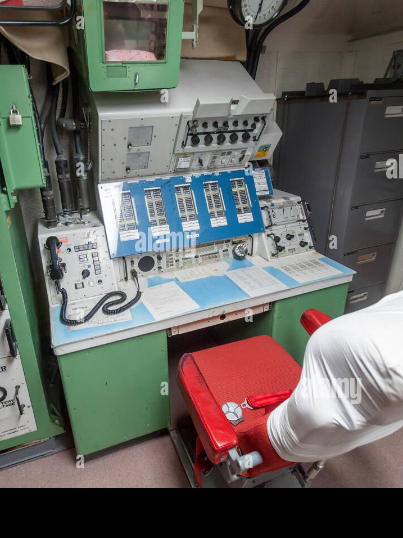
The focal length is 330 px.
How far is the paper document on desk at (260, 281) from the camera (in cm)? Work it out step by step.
Edge pixels: (226, 273), (287, 287)
True size ≈ 39.8 cm
Apparent size = √((287 − 226)² + (287 − 273)²) = 63 px
Depth = focal length × true size / apparent size = 330 × 39.8 / 63 = 208.5 cm
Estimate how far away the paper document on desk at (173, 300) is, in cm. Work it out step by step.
Edge pixels: (141, 294), (199, 308)
True size ≈ 34.3 cm
Apparent size = √((199 − 141)² + (308 − 294)²) = 60 px
Depth = focal length × true size / apparent size = 330 × 34.3 / 60 = 188.6 cm
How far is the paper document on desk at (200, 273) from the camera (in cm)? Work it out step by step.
Edge pixels: (173, 276), (229, 266)
True size ≈ 38.7 cm
Apparent size = √((229 − 173)² + (276 − 266)²) = 57 px
Depth = focal length × true size / apparent size = 330 × 38.7 / 57 = 224.1 cm
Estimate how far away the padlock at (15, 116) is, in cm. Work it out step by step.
Edge pixels: (13, 104), (15, 127)
True size ≈ 10.6 cm
Apparent size = √((15 − 13)² + (127 − 104)²) = 23 px
Depth = focal length × true size / apparent size = 330 × 10.6 / 23 = 152.1 cm
